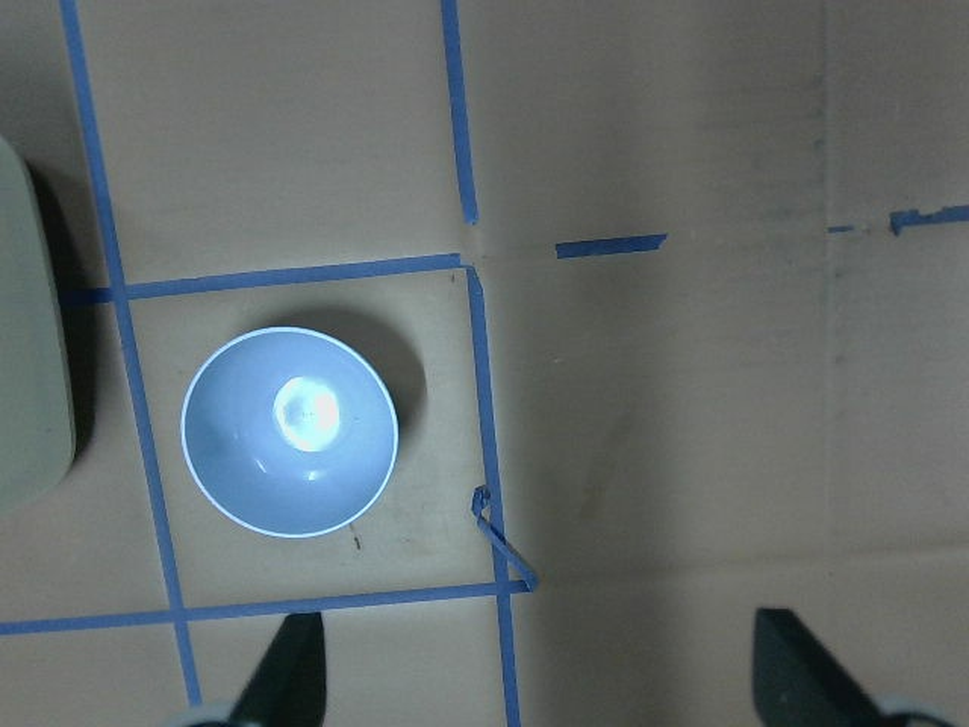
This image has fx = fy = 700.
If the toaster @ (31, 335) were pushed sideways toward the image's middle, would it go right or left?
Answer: right
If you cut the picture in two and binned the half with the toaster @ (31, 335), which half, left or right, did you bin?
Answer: left
